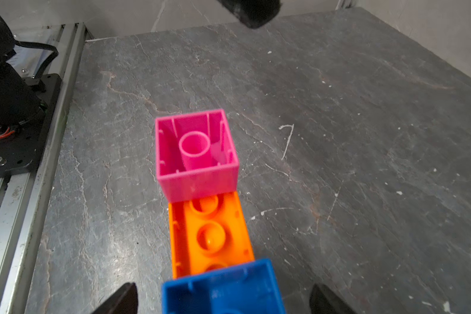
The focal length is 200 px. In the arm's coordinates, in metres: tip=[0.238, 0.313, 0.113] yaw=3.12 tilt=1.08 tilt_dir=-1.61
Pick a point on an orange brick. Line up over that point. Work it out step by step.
Orange brick: pixel (211, 244)
Going straight down, the gripper lands at: (224, 310)
Gap right in the picture: about -0.008 m
Gap up in the picture: about 0.015 m
Picture right, in the arm's axes = (cos(yaw), sin(yaw)) = (cos(3.12), sin(3.12)) = (-1.000, 0.022)
Picture up, in the arm's axes = (-sin(yaw), cos(yaw)) = (-0.022, -1.000)
Move = gap right * picture right + gap up * picture up = -0.008 * (-1.000, 0.022) + 0.015 * (-0.022, -1.000) = (0.008, -0.015) m
Target = tip + move = (0.238, 0.313) + (0.008, -0.015) = (0.246, 0.298) m
Distance to move = sqrt(0.008^2 + (-0.015)^2) = 0.017 m
Lined up to begin with (within 0.02 m)? 0.017 < 0.02, so yes
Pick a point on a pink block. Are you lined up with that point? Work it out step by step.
Pink block: pixel (197, 156)
Going straight down, the gripper lands at: (224, 310)
Gap right in the picture: about -0.015 m
Gap up in the picture: about 0.042 m
Picture right, in the arm's axes = (cos(yaw), sin(yaw)) = (cos(3.12), sin(3.12)) = (-1.000, 0.022)
Picture up, in the arm's axes = (-sin(yaw), cos(yaw)) = (-0.022, -1.000)
Move = gap right * picture right + gap up * picture up = -0.015 * (-1.000, 0.022) + 0.042 * (-0.022, -1.000) = (0.014, -0.042) m
Target = tip + move = (0.238, 0.313) + (0.014, -0.042) = (0.252, 0.271) m
Distance to move = sqrt(0.014^2 + (-0.042)^2) = 0.044 m
Lined up (within 0.02 m)? 0.044 >= 0.02, so no
